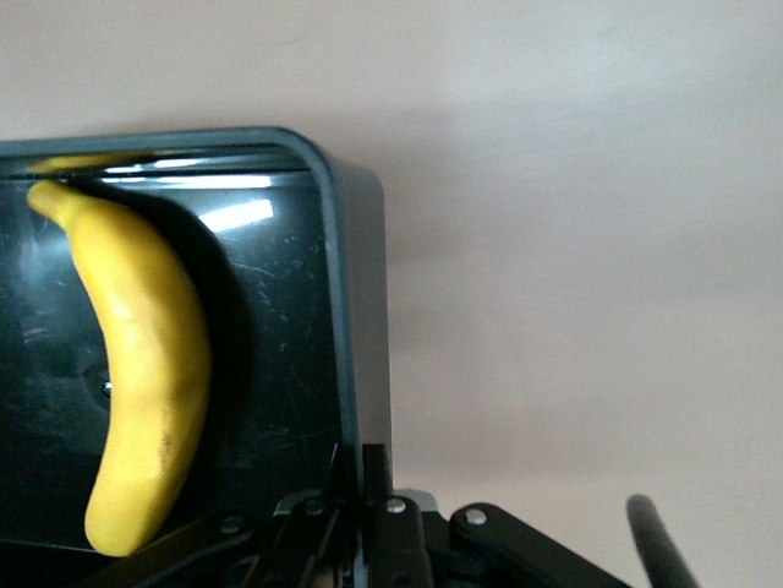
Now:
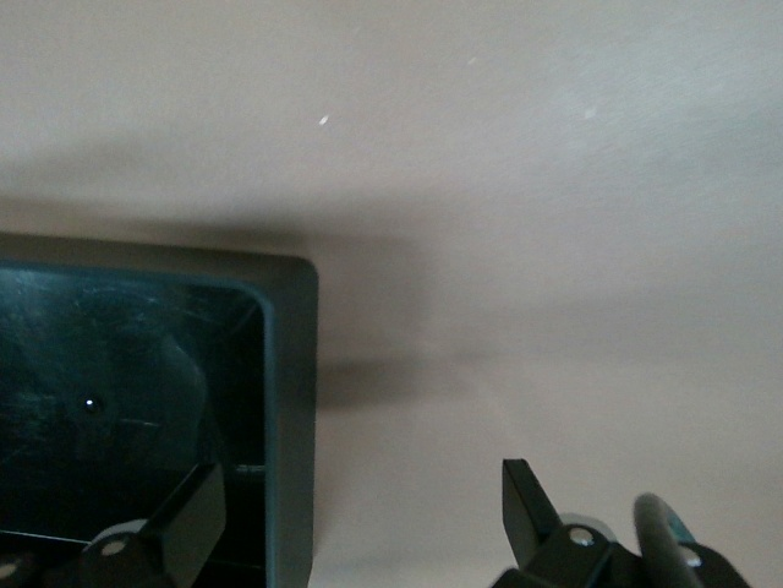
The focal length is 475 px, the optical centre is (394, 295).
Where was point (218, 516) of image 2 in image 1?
on the gripper
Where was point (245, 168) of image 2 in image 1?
out of view
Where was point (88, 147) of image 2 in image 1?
out of view
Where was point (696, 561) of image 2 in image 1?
on the gripper
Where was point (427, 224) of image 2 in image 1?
hidden
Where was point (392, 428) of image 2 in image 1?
hidden
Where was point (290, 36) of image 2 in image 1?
out of view
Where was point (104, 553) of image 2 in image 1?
on the gripper
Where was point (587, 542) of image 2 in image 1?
on the gripper
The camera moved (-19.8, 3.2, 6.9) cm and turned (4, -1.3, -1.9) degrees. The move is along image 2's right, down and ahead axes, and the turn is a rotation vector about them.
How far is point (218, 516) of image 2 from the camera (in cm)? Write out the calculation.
In image 1: it moves with the camera, so can't triangulate
Depth by eye: about 14.4 cm
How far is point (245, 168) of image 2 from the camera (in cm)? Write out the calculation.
In image 1: out of view, so can't triangulate
Depth by eye: about 25.9 cm
